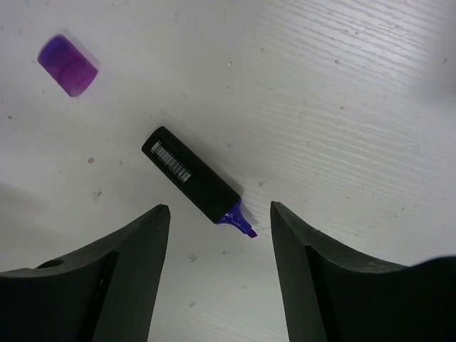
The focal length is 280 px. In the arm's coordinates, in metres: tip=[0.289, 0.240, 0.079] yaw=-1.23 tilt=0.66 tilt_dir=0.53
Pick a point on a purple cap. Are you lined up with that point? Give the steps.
Purple cap: pixel (59, 57)
Where the gripper would land, going straight down: (231, 186)
Offset right in the picture ≈ -0.108 m
Offset up in the picture ≈ 0.086 m
Picture right, in the arm's axes = (cos(yaw), sin(yaw)) = (cos(-1.23), sin(-1.23)) = (0.334, -0.942)
Picture up, in the arm's axes = (-sin(yaw), cos(yaw)) = (0.942, 0.334)
Move = offset right × picture right + offset up × picture up = -0.108 × (0.334, -0.942) + 0.086 × (0.942, 0.334) = (0.045, 0.130) m
Target = tip + move = (0.289, 0.240) + (0.045, 0.130) = (0.334, 0.370) m
Distance to move = √(0.045² + 0.130²) = 0.138 m
Lined up (within 0.02 m)? 0.138 ≥ 0.02, so no
